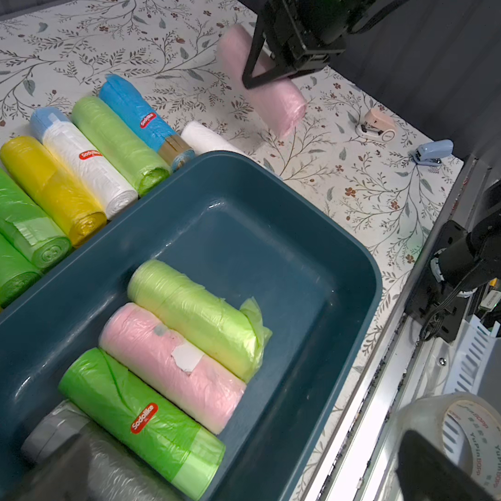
- How far are the tips of the gripper jaws from the pink roll at [179, 371]?
A) 0.32 metres
B) 0.59 metres
C) 0.18 metres
- C) 0.18 metres
- If you want to line up with the pale green roll at [229, 332], is it a left or a right move?
A) right
B) left
- B) left
- Along the viewing direction, how far away is the pale green roll at [229, 332]?
A) 0.28 metres
B) 0.14 metres
C) 0.07 metres
- A) 0.28 metres
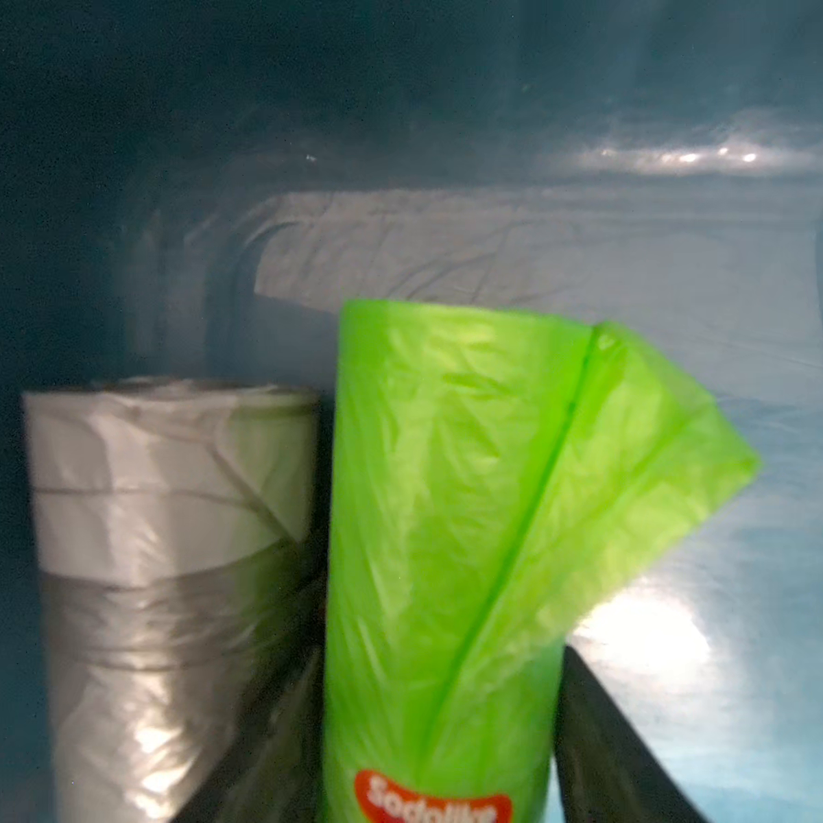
- How far are the tips of the gripper jaws from the grey roll at [169, 467]?
A) 0.03 metres
B) 0.06 metres
C) 0.02 metres
- B) 0.06 metres
- If you want to line up with the bright green roll at [535, 452], is it a left or a right move?
A) left
B) right
- B) right
- Along the viewing direction, how far away is the bright green roll at [535, 452]?
A) 0.04 metres
B) 0.06 metres
C) 0.10 metres
- B) 0.06 metres
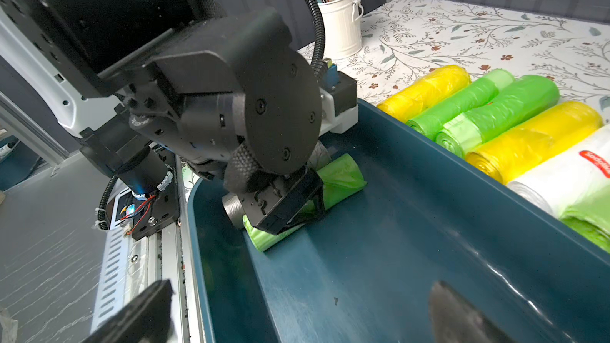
- How far are the tips of the gripper jaws from the green roll at [340, 174]?
A) 1.50 metres
B) 0.40 metres
C) 0.21 metres
D) 0.77 metres
- C) 0.21 metres
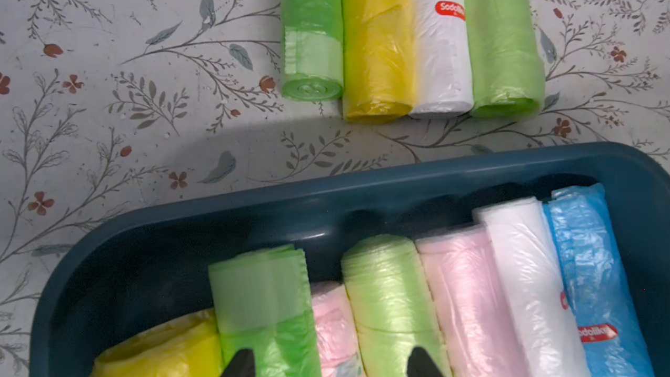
- How far are the tips of the gripper jaws from the yellow roll at [378, 97]?
A) 0.30 metres
B) 0.16 metres
C) 0.57 metres
- B) 0.16 metres
